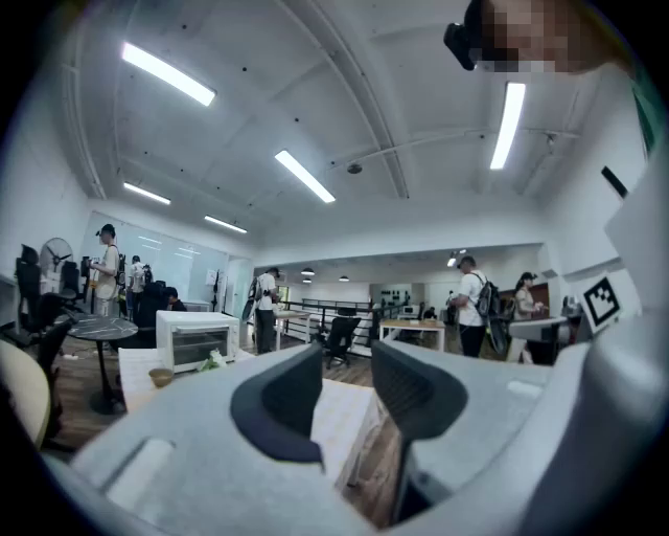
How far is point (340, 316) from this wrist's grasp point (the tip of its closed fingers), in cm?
232.0

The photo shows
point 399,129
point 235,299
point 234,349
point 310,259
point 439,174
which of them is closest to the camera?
point 234,349

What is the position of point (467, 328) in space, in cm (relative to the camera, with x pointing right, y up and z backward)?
(168.7, -84.5, -169.6)

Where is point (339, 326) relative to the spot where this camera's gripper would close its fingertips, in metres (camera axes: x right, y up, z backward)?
(-0.041, -0.877, -2.200)

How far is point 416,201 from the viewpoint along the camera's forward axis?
304.8 centimetres

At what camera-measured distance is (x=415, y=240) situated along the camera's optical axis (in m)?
2.903

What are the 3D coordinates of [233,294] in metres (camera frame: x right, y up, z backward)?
(-3.855, -1.063, -4.964)

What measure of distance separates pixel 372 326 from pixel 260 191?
13.659 feet

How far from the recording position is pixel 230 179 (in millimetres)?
3001

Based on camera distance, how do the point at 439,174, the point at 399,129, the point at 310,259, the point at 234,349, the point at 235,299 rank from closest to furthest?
the point at 234,349
the point at 399,129
the point at 439,174
the point at 310,259
the point at 235,299

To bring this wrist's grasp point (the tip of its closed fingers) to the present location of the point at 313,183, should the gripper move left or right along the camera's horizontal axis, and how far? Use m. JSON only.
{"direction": "left", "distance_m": 0.423}

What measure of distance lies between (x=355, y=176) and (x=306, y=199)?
1530 mm

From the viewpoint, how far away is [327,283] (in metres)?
5.485

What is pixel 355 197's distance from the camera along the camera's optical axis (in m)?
3.727

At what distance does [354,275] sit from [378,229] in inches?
85.18

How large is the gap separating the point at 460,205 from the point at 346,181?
242.7cm

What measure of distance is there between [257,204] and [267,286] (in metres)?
2.703

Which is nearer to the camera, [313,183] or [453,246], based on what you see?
[313,183]

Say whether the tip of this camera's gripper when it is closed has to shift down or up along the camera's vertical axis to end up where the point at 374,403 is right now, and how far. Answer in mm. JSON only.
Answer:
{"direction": "down", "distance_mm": 568}

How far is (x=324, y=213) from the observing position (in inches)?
163.03

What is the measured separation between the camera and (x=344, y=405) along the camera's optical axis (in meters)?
0.514

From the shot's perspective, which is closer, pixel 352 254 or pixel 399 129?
pixel 399 129

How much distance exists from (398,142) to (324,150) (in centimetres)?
125.6

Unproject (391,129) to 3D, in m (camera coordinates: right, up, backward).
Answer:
(0.722, 1.963, -1.810)

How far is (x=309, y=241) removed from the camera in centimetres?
418.6

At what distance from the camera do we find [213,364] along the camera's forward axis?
0.536 meters
